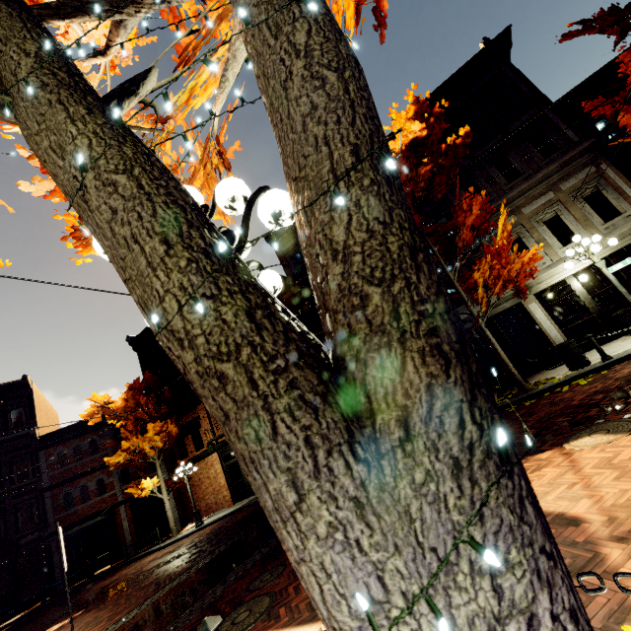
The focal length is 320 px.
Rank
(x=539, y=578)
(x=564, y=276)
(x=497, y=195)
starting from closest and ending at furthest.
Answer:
(x=539, y=578) → (x=564, y=276) → (x=497, y=195)

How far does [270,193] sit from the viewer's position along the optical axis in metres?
1.88

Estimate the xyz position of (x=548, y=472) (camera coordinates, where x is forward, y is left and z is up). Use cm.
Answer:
(446, -329, -222)

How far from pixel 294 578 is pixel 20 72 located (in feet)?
21.3

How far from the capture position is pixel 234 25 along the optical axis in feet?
6.81

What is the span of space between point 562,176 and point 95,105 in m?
17.6

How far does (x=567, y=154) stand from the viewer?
528 inches

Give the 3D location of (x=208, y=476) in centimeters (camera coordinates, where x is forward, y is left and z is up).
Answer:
(2181, 740, -1114)

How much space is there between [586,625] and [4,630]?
1045 inches

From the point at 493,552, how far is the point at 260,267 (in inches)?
99.6

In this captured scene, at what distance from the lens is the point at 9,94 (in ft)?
3.95

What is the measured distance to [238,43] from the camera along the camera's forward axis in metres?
2.16

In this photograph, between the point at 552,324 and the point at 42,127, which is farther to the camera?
the point at 552,324

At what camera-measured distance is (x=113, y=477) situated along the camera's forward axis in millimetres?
22266

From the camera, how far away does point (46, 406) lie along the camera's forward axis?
2739cm

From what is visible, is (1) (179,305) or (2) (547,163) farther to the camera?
(2) (547,163)

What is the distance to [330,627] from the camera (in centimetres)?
60

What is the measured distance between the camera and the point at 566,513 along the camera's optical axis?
3.37 meters

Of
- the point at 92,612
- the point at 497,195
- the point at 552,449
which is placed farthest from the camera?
the point at 497,195

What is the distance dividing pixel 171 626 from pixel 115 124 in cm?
776

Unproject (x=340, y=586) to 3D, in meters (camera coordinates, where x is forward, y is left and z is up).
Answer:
(0.56, -0.04, -0.48)

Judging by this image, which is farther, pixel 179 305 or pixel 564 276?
pixel 564 276

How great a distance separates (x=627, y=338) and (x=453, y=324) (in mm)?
15251
